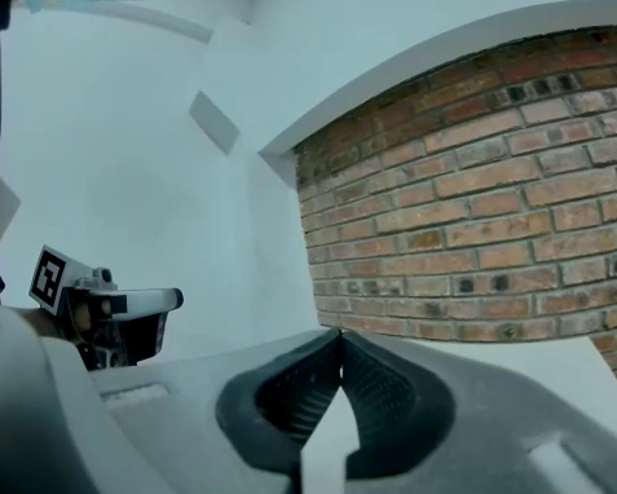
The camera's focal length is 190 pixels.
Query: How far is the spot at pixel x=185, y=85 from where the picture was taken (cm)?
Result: roughly 61.0 centimeters
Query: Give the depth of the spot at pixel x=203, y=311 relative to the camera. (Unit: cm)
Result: roughly 58.8 centimeters
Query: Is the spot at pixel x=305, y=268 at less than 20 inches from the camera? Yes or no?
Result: no
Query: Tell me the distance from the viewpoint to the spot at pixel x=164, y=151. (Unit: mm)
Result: roughly 571 millimeters
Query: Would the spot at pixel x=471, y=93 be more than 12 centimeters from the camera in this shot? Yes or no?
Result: yes
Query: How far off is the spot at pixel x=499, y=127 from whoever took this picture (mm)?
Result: roughly 259 millimeters
